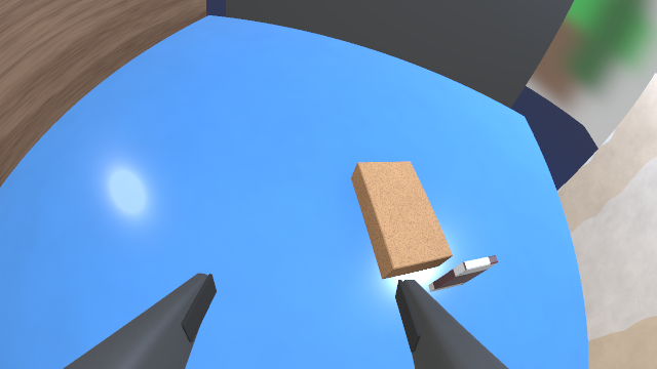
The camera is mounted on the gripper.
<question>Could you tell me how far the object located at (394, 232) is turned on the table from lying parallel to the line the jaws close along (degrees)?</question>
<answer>Roughly 78 degrees</answer>
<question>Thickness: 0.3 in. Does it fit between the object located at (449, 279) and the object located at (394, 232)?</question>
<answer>Yes</answer>
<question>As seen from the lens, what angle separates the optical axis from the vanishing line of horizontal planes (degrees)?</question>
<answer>Roughly 50 degrees</answer>
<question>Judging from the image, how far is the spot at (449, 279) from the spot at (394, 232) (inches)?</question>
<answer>Roughly 2.2 in</answer>
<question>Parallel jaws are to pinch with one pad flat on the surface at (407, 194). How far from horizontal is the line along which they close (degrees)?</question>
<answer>Roughly 90 degrees</answer>
